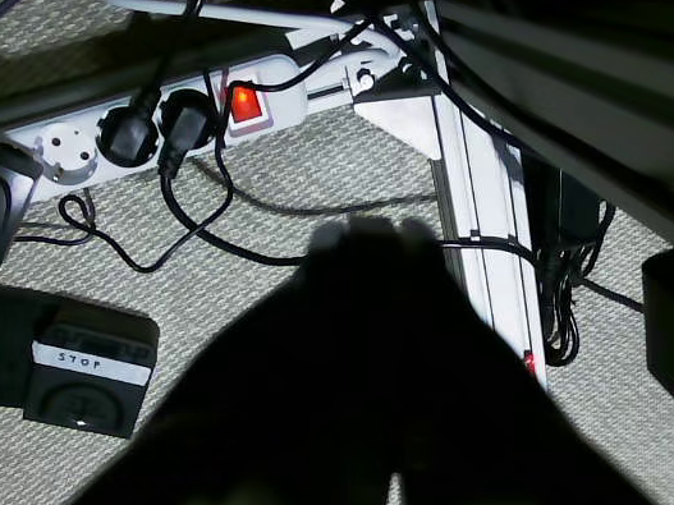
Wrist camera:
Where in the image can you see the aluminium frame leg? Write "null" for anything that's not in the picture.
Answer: (485, 205)
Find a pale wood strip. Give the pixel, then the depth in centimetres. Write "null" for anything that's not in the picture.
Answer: null
